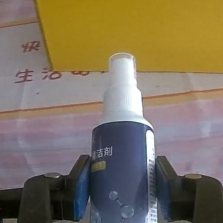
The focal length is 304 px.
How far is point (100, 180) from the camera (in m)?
0.13
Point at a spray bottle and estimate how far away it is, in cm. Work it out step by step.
Pixel: (123, 141)
Edge pixels: (91, 151), (154, 149)
Apparent size = √((154 - 91)² + (151 - 149)²) = 63 px
True size ≈ 2.9 cm
Depth = focal length × true size / apparent size = 304 × 2.9 / 63 = 14.0 cm
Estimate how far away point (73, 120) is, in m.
0.33
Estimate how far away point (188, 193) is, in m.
0.10
